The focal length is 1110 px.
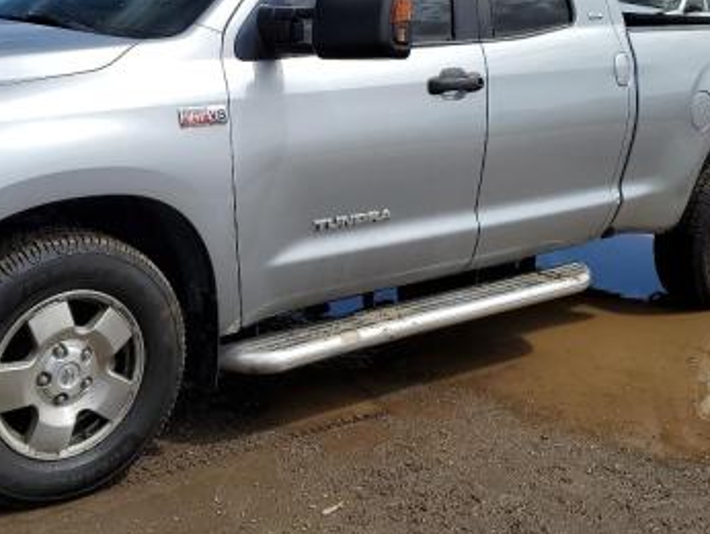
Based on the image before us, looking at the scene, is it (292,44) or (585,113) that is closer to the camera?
(292,44)

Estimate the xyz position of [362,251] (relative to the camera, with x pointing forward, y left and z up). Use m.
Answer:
(3.91, -0.02, 0.06)

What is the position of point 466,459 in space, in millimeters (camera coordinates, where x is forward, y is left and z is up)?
(3928, -381, -659)

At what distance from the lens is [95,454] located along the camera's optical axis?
3.35 meters

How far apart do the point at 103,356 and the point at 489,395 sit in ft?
5.93

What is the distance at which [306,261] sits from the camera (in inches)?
148

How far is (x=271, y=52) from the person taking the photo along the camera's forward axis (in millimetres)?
3532

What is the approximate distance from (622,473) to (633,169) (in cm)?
157

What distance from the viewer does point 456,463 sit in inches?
153

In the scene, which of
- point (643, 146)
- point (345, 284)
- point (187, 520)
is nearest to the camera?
point (187, 520)

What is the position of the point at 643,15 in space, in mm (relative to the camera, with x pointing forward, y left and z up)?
(5781, -1482, 1299)

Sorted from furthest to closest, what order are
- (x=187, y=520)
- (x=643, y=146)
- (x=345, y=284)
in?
(x=643, y=146)
(x=345, y=284)
(x=187, y=520)

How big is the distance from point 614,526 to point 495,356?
5.14 ft

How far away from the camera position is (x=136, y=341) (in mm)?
3368

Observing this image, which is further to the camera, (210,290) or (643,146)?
(643,146)

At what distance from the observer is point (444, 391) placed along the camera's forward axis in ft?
15.0

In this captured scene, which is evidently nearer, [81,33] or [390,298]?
[81,33]

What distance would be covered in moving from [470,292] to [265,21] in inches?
59.0

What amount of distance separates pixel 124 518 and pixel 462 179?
1758mm

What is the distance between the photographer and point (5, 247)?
305cm

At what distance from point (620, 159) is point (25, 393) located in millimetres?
2826

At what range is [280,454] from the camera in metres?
3.84

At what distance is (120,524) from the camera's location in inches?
129
